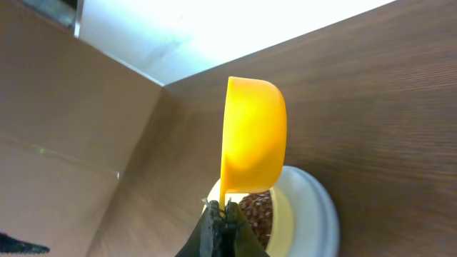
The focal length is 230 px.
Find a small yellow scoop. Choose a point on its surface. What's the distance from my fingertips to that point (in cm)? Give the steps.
Where the fingertips would meet: pixel (226, 213), depth ~ 9.5 cm
Small yellow scoop: pixel (254, 132), depth ~ 10.4 cm
Forward = object depth - fingertip depth = 10.4 - 9.5 = 0.9 cm
Right of the fingertips ~ 1.3 cm
Down from the fingertips ~ -3.3 cm
Total distance = sqrt(forward**2 + right**2 + down**2) = sqrt(0.9**2 + 1.3**2 + (-3.3)**2) = 3.7 cm
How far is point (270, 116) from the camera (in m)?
0.107
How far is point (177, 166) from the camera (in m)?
0.595
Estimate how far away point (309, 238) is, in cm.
22.8
